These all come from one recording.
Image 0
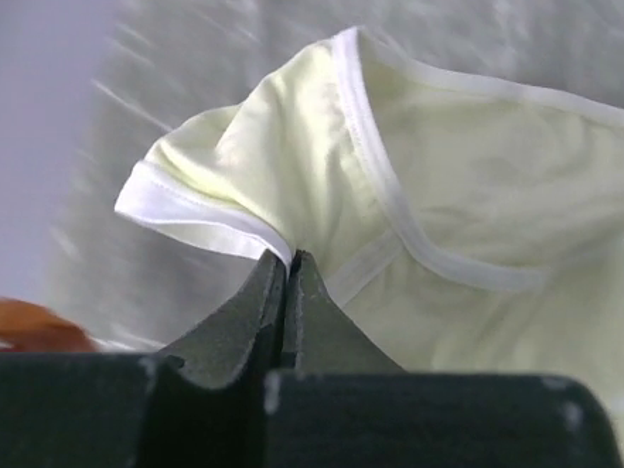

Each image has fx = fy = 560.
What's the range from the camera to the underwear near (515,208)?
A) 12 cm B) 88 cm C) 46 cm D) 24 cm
D) 24 cm
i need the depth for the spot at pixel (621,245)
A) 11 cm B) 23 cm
B) 23 cm
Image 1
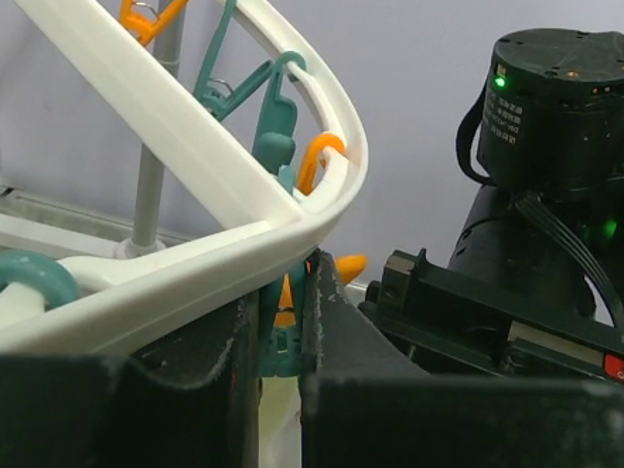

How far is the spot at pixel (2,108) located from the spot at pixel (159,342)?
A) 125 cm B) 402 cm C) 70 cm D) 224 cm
C) 70 cm
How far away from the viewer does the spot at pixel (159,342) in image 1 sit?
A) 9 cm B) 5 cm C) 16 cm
A) 9 cm
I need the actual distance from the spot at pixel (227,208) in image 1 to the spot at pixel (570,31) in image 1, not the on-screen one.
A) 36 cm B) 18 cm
B) 18 cm
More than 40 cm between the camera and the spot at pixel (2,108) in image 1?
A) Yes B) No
A) Yes
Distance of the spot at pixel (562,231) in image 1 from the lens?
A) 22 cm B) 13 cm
A) 22 cm
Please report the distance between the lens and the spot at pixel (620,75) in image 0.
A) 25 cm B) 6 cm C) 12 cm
A) 25 cm
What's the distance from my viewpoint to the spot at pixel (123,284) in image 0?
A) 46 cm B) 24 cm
A) 46 cm
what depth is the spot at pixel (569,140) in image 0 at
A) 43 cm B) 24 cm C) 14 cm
B) 24 cm
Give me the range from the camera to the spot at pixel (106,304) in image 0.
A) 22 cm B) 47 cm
B) 47 cm
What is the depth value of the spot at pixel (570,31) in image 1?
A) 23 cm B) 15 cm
A) 23 cm
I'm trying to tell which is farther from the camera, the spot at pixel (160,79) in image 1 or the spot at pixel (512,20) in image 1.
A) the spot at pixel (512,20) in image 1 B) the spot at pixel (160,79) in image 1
A) the spot at pixel (512,20) in image 1
